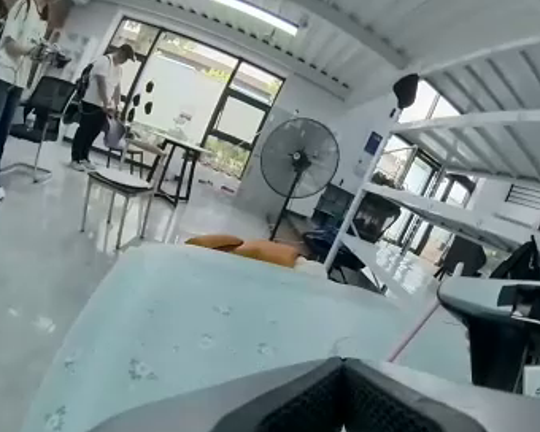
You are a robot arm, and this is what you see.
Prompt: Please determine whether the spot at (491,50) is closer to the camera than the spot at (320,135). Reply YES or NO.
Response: YES

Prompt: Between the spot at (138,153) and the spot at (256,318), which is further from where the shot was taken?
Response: spot at (138,153)

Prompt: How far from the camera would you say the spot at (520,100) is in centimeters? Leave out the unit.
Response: 84.2

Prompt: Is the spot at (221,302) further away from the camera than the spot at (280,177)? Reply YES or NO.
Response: NO

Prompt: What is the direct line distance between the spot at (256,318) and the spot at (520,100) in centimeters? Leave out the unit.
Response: 170.5

